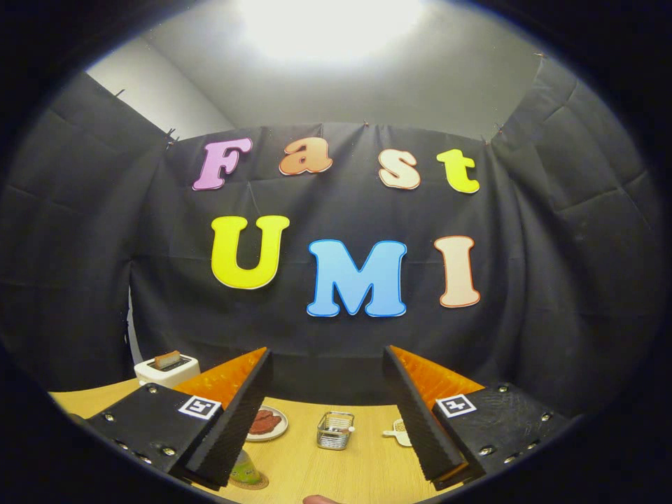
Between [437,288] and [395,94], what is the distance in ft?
7.368

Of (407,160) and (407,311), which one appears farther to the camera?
(407,160)

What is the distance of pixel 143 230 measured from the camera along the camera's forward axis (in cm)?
84.0

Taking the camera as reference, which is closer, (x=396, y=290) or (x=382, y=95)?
(x=396, y=290)

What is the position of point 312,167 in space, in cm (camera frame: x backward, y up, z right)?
(-88.8, 40.1, -9.3)

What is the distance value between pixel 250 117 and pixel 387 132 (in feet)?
7.116

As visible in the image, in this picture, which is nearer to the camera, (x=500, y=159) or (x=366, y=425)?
(x=366, y=425)

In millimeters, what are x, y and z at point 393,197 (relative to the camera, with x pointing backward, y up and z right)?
(-842, 243, 223)

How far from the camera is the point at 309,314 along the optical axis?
728mm

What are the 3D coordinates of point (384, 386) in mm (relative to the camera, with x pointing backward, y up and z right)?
(-652, -526, 176)

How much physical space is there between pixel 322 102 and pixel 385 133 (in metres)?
1.620

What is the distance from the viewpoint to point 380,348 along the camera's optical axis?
69.0 centimetres

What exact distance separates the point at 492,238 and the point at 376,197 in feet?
1.673

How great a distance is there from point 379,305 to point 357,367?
0.832ft

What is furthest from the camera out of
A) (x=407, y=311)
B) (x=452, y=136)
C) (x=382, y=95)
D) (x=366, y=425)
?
(x=382, y=95)

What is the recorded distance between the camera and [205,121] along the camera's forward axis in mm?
1767

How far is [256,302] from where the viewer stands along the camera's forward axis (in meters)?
0.743

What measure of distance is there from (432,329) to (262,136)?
48.11 inches

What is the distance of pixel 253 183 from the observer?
878mm

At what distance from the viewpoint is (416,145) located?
93.0 cm

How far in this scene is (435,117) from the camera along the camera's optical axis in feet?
6.146

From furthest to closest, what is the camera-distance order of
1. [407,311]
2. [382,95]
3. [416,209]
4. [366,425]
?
[382,95] → [416,209] → [407,311] → [366,425]

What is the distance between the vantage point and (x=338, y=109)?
204.2cm
